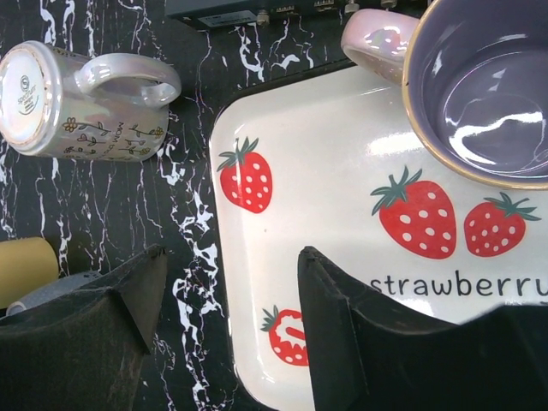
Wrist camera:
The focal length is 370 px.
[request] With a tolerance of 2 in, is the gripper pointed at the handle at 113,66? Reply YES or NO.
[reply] NO
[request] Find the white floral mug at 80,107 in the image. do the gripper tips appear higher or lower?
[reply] In the image, the gripper tips appear lower than the white floral mug at 80,107.
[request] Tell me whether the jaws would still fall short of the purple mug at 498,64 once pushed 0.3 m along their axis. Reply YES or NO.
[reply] NO
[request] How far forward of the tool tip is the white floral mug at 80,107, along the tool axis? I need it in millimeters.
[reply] Still 155 mm.
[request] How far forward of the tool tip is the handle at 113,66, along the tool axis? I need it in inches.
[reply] 6.6 in in the pointing direction.
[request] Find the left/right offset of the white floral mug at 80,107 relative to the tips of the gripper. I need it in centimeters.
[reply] That's 11.6 cm to the left.
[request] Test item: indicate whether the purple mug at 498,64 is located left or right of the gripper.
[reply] Looks like right.
